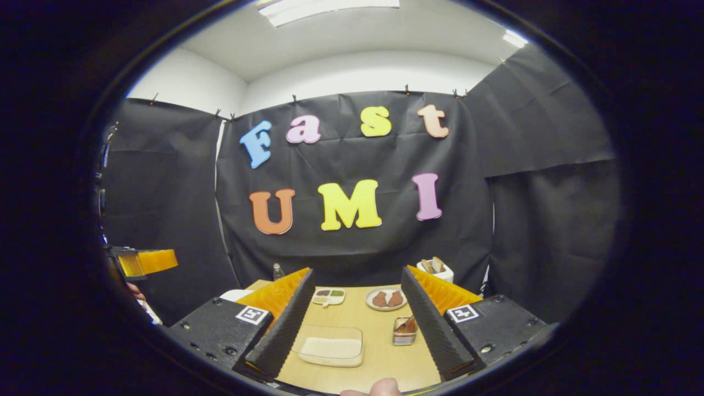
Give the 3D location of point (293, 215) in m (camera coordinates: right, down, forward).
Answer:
(-0.364, 0.101, 1.027)

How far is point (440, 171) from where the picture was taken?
993mm

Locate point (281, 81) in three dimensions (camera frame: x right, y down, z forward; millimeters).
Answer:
(-796, -1492, 1395)

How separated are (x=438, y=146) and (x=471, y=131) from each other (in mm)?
345

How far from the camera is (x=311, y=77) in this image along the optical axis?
4.489ft

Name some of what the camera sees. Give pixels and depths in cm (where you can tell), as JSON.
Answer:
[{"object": "rice container", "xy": [331, 346]}, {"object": "brown wooden spoon", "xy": [408, 324], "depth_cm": 40.8}]

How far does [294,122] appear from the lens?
1063 millimetres

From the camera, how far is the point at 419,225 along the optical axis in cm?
97.8

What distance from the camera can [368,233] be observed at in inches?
39.68

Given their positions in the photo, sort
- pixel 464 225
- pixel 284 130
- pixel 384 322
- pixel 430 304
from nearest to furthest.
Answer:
1. pixel 430 304
2. pixel 384 322
3. pixel 464 225
4. pixel 284 130

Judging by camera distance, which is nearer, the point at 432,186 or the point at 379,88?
the point at 432,186

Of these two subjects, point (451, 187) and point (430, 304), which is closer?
point (430, 304)

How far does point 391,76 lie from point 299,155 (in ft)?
4.183

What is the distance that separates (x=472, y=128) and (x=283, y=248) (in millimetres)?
1609

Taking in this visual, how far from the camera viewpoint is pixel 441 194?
988 millimetres

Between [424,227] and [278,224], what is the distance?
891 mm

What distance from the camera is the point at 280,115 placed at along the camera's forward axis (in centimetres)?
106.7

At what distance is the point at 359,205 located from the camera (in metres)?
1.032
